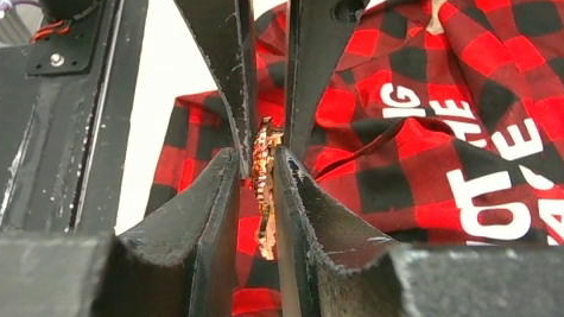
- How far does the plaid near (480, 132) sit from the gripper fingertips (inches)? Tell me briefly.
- The plaid near (480, 132) is located 11.8 in from the end effector's fingertips.
